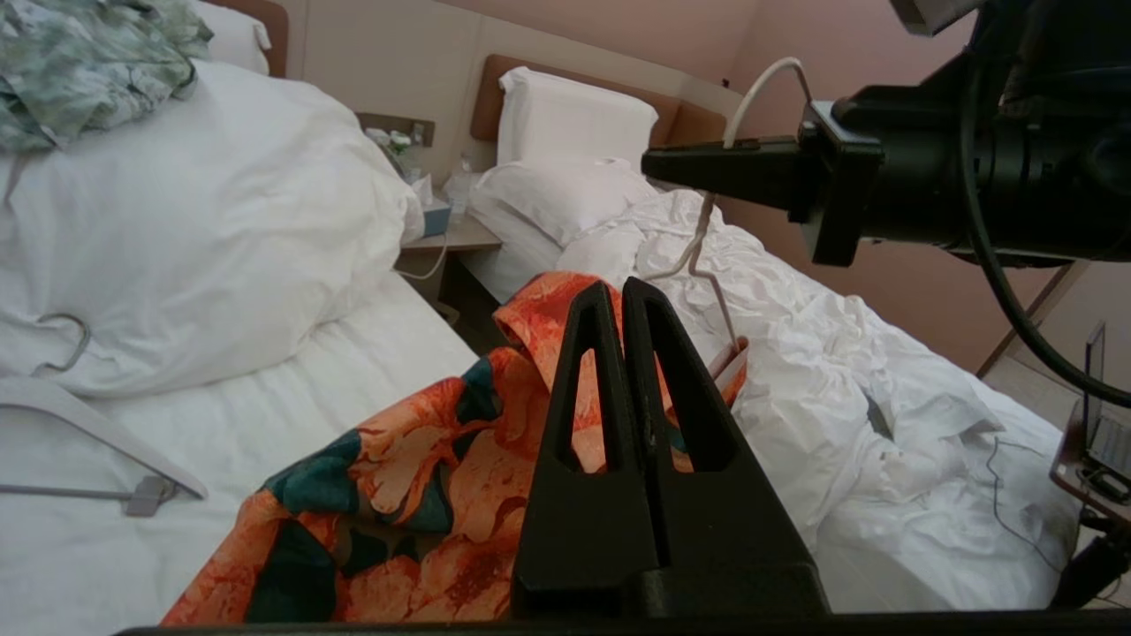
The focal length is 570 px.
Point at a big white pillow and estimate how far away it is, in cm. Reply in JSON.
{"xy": [567, 193], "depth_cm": 174.7}
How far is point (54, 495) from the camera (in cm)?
66.1
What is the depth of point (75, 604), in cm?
57.2
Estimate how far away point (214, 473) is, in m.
0.750
